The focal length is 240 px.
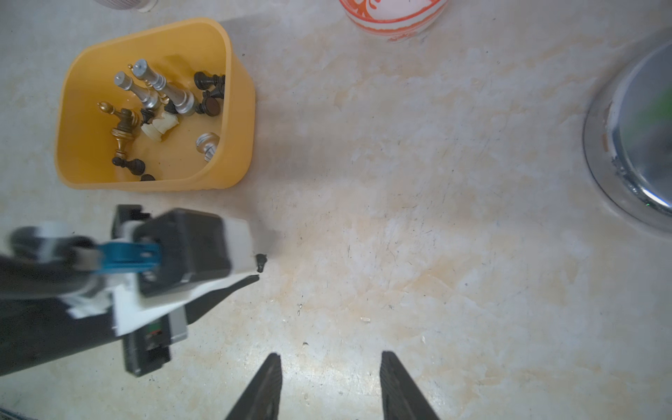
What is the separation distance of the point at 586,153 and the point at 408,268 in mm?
174

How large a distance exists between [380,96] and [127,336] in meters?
0.282

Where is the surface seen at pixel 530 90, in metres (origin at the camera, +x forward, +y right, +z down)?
(0.217, 0.182, -0.111)

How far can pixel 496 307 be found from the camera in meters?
0.209

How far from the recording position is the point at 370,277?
9.42 inches

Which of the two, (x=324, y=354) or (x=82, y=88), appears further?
(x=82, y=88)

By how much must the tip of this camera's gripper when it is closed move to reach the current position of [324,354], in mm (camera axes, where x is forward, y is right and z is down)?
(149, -9, 79)

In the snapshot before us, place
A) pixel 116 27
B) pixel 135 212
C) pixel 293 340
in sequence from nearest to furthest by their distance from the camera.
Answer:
1. pixel 135 212
2. pixel 293 340
3. pixel 116 27

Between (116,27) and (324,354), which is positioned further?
(116,27)

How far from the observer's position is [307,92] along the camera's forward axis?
0.276m

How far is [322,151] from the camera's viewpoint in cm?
26.4

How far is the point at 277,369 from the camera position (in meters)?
0.085

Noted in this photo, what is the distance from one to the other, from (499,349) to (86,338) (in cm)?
29.5

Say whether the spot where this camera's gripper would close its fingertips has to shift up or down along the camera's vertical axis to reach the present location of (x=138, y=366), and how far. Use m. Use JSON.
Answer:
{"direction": "down", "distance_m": 0.033}

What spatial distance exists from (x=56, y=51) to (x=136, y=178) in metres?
0.315

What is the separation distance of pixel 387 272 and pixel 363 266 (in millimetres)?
25

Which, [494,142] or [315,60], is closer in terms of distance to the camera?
[494,142]

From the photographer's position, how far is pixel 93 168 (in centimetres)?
31.3

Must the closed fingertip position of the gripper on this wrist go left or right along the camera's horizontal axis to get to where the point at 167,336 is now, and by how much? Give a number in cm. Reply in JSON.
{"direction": "left", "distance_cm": 10.7}

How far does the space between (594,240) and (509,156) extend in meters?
0.091

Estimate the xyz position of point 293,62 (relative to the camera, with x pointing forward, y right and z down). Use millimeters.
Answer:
(284, -47, -177)

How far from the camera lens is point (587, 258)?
0.641 ft

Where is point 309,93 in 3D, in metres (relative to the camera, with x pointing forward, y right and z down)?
(0.275, -0.026, -0.137)

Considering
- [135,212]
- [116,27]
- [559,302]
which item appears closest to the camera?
[135,212]

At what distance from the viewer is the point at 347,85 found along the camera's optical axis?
0.263 m

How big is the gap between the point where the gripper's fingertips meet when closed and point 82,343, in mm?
140

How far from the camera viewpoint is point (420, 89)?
242mm
